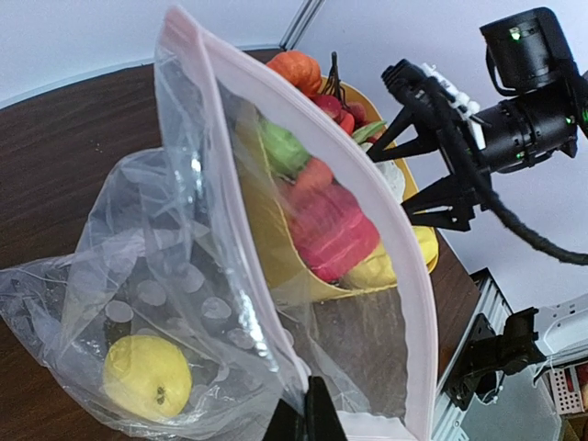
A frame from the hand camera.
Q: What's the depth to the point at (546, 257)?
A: ~0.495 m.
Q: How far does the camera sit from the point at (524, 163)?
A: ~0.221 m.
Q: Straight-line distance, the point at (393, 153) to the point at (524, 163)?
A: ~0.133 m.
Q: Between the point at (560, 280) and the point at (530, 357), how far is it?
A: ~0.263 m.
